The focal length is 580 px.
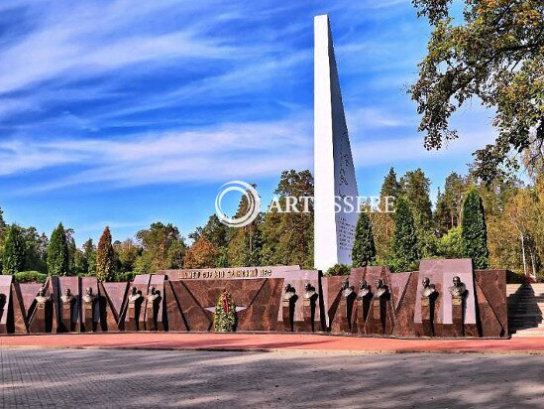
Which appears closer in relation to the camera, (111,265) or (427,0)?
(427,0)

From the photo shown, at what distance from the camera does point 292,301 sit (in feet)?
69.2

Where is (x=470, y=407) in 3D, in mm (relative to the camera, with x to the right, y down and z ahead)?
(2755, 2819, 7921)

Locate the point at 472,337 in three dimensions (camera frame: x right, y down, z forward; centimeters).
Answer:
(602, 398, 1713)

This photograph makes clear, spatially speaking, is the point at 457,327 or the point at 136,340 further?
the point at 136,340

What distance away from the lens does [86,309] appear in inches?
942

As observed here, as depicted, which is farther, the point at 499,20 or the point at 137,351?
the point at 137,351

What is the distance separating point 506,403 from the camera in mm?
8074

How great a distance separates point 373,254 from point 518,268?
22.4 m

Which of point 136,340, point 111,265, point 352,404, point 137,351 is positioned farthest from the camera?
point 111,265

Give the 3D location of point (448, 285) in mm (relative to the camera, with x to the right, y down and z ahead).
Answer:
(5517, 2528, 17861)

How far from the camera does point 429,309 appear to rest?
57.9 feet

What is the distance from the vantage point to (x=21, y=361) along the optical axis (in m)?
15.0

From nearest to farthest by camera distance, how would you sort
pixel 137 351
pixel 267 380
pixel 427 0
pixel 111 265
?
pixel 267 380
pixel 427 0
pixel 137 351
pixel 111 265

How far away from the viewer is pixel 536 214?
134 feet

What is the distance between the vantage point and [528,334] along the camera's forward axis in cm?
1786

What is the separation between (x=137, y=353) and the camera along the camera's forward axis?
16.3 metres

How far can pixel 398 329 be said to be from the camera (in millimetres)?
18462

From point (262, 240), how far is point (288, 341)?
4495 centimetres

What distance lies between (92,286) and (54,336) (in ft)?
8.09

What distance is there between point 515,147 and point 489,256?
39088mm

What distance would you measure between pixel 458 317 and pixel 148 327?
12292 mm

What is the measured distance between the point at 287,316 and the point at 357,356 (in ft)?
22.5
